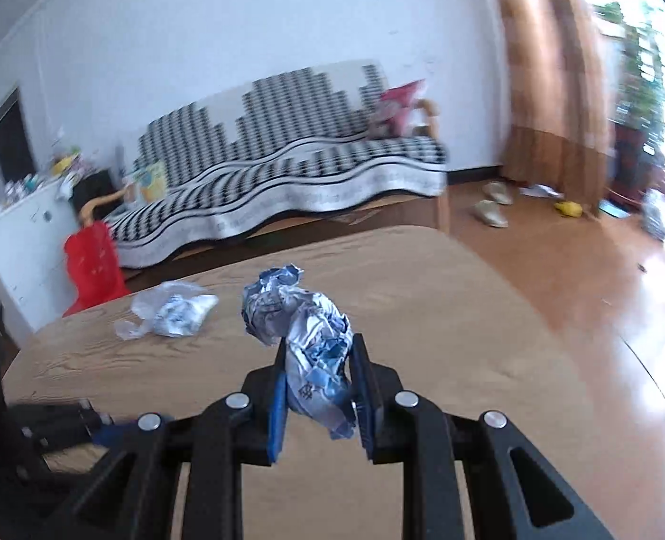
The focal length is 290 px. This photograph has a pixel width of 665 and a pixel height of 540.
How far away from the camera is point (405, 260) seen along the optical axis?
45.6 cm

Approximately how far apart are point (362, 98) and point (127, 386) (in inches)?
63.41

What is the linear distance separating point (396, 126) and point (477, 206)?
75.7cm

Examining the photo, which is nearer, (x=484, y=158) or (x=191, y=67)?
(x=191, y=67)

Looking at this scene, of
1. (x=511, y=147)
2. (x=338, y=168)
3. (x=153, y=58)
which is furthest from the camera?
(x=511, y=147)

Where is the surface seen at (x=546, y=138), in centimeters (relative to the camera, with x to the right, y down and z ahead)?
(144.6, -88.9, 141.0)

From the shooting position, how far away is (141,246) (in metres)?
1.046

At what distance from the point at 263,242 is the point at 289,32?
51.46 inches

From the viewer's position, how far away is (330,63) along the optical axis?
1432 millimetres

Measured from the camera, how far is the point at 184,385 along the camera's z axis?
1.045ft

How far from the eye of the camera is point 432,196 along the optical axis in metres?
1.112

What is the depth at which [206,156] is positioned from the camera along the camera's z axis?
1403 millimetres

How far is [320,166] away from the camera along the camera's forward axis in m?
1.043

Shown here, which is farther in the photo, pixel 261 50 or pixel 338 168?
pixel 261 50

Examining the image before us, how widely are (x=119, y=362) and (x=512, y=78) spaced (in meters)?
2.418

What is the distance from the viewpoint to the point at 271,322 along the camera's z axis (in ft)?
0.413

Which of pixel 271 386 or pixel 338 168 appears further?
pixel 338 168

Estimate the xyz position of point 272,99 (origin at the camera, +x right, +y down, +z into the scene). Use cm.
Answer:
(-31.7, -93.3, 137.3)

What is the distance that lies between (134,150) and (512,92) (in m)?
2.516

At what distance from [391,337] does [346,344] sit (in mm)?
232

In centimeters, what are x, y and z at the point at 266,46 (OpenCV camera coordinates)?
(-37.9, -133.6, 132.5)

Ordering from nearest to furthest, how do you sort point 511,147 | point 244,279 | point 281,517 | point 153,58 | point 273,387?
point 273,387 → point 281,517 → point 244,279 → point 153,58 → point 511,147

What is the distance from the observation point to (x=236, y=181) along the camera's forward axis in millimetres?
1087
